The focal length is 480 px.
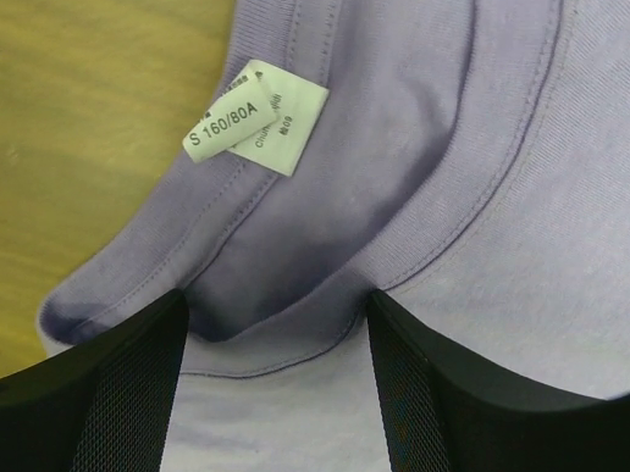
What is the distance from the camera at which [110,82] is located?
12.5 centimetres

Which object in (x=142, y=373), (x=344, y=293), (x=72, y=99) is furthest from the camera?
(x=344, y=293)

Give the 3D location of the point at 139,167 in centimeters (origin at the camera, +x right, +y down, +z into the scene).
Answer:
(-5.0, -2.0, 13.5)

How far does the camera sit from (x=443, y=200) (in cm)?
13.9

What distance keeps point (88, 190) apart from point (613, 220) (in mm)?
155

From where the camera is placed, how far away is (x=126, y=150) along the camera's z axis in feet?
0.43

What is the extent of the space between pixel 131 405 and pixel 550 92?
12.8cm

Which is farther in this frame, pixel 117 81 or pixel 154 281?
pixel 154 281

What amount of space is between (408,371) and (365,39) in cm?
8.2

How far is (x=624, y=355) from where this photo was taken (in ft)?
0.54

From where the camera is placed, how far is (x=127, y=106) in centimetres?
12.8

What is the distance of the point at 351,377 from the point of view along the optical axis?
0.539 feet

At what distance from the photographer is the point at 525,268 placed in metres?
0.15

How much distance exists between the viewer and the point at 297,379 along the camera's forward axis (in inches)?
6.48

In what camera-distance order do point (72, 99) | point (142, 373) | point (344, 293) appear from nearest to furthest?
1. point (142, 373)
2. point (72, 99)
3. point (344, 293)

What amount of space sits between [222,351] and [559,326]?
4.36 inches

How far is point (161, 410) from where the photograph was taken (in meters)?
0.12

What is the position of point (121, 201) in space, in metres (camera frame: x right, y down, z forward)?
(-0.057, -0.010, 0.138)

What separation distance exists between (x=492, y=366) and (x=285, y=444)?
0.364 ft

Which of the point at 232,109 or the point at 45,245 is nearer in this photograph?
the point at 232,109

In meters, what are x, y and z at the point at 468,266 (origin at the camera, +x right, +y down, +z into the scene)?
(0.047, 0.009, 0.147)

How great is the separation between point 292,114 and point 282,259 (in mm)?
43
